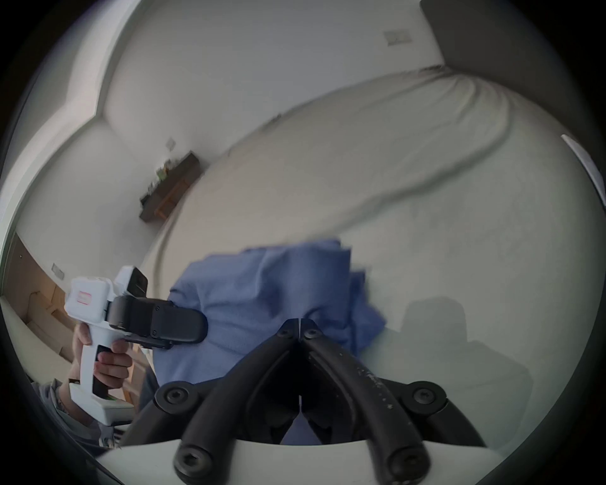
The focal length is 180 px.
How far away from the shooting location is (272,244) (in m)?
0.249

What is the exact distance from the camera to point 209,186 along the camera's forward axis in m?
0.759

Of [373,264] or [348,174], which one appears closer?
[373,264]

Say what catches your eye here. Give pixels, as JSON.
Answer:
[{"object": "shirt", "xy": [262, 294]}]

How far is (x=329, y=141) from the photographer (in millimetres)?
362

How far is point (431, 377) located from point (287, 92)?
1.446 m

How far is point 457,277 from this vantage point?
0.354ft

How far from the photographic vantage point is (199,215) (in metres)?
0.544

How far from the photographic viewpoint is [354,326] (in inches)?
4.87

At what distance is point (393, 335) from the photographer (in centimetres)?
11.5

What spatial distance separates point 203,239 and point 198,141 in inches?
62.39

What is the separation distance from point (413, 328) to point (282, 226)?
208 millimetres

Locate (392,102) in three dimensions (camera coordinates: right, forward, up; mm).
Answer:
(250, 360, 395)

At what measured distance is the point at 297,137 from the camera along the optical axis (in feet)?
1.641

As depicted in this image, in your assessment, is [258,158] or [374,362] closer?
[374,362]

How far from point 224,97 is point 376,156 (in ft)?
4.746

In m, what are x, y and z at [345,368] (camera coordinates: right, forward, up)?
(0.017, 0.058, -0.049)

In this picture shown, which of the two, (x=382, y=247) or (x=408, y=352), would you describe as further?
(x=382, y=247)
